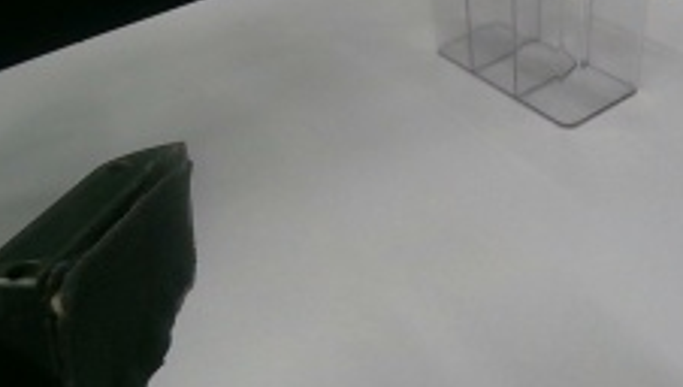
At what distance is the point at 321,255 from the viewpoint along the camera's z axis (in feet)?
1.046

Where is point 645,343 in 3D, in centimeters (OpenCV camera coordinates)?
(11.7, 5.8, 24.9)

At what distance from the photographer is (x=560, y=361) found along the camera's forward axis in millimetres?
252

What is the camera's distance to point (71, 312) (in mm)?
69

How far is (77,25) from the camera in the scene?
1.204m

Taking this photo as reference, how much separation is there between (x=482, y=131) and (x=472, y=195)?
0.176ft

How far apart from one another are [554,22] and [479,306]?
0.147 m

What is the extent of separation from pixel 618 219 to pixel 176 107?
0.949 ft

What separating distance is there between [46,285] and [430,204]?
10.75 inches

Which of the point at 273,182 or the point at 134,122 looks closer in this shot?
the point at 273,182

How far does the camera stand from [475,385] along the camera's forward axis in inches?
9.90

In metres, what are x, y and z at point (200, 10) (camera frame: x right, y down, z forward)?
(-0.119, -0.156, 0.559)

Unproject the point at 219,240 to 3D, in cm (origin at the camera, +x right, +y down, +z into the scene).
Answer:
(-6.1, 2.3, 34.0)

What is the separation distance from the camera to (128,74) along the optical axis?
496mm

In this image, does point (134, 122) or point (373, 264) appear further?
point (134, 122)

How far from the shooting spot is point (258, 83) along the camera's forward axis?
1.482 ft

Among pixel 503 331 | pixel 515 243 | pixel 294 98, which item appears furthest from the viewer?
pixel 294 98

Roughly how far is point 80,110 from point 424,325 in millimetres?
310

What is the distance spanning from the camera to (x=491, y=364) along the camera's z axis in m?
0.257

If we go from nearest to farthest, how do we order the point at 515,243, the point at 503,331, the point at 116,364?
the point at 116,364
the point at 503,331
the point at 515,243

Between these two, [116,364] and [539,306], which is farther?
[539,306]

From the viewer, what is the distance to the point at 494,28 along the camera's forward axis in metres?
0.367
